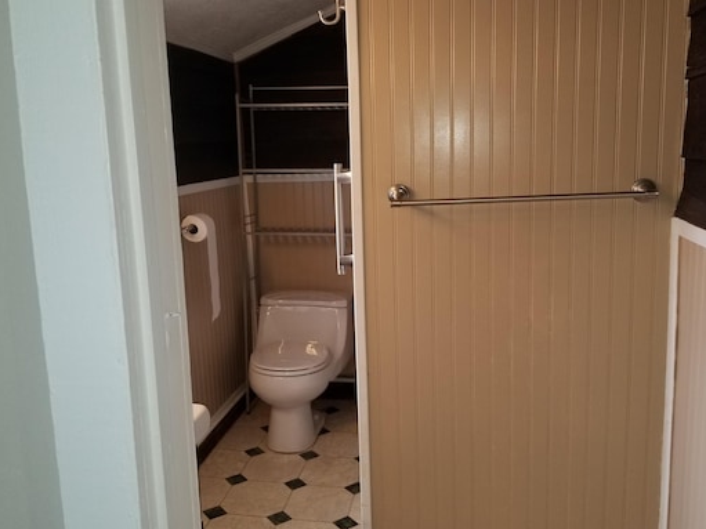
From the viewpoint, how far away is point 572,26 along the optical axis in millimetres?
1744

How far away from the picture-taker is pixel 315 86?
11.6 ft

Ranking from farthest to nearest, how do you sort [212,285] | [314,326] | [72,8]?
[314,326], [212,285], [72,8]

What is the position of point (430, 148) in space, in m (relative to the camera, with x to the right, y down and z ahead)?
(0.22, -0.33, 1.87)

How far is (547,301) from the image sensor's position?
1.88 m

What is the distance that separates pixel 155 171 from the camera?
27.7 inches

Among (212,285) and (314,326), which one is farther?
(314,326)

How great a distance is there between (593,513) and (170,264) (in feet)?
5.56

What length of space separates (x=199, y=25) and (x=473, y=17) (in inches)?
56.9

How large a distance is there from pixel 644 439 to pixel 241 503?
1637mm

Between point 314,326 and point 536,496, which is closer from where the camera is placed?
point 536,496

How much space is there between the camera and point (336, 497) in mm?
2798

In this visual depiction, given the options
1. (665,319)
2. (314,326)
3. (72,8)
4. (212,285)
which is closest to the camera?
(72,8)

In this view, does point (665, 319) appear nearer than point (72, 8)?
No

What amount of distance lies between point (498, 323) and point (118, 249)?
4.67 ft

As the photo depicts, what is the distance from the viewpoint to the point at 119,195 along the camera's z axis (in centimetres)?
66

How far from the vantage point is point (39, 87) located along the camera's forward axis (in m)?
0.65

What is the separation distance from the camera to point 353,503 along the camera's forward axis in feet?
9.03

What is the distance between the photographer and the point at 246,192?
3686mm

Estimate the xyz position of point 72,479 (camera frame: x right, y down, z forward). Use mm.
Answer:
(-310, 238, 738)

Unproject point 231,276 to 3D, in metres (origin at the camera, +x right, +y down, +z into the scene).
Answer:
(-0.65, 0.07, 3.56)

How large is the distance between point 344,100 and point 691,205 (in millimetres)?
2174

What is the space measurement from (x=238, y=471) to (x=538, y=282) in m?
1.80
